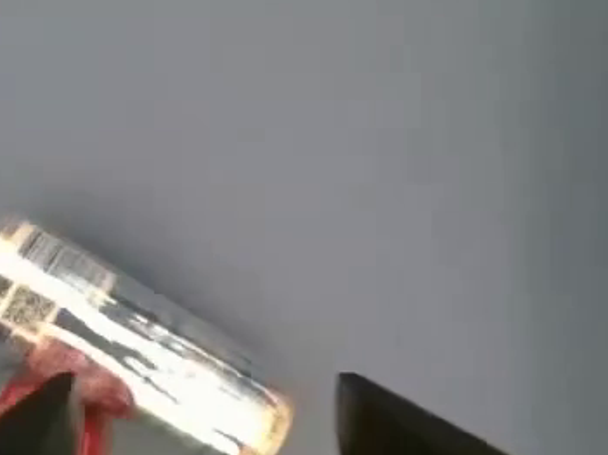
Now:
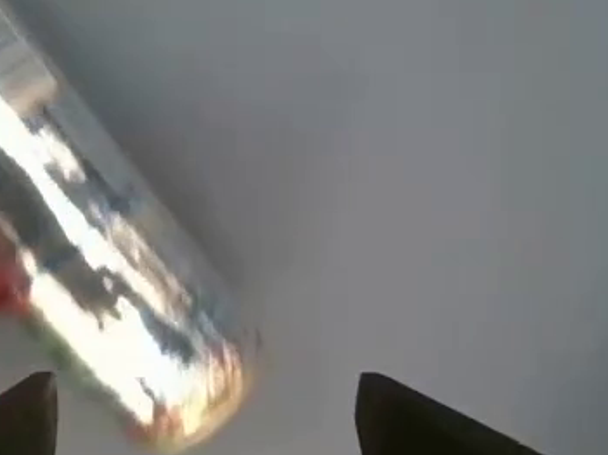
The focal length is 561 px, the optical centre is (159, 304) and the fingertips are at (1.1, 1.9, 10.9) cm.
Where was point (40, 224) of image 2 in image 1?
[131, 358]
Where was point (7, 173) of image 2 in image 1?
[103, 336]
